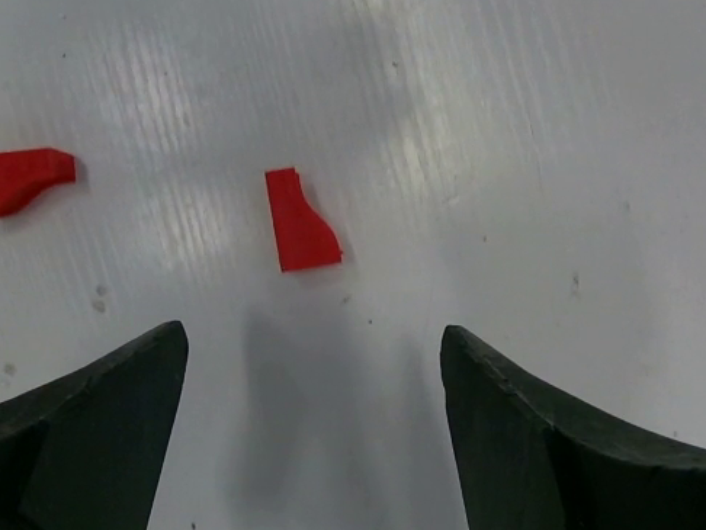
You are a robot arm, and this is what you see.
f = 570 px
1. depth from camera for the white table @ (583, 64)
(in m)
Roughly 0.186 metres from the viewpoint.
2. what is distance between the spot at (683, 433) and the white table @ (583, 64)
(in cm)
Just about 12.7 centimetres.
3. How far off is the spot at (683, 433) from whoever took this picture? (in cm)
Around 19.3 centimetres.
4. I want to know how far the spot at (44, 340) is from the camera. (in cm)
The spot at (44, 340) sits about 19.1 centimetres away.
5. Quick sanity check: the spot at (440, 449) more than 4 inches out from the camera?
Yes.
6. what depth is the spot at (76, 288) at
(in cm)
The depth is 19.0 centimetres.
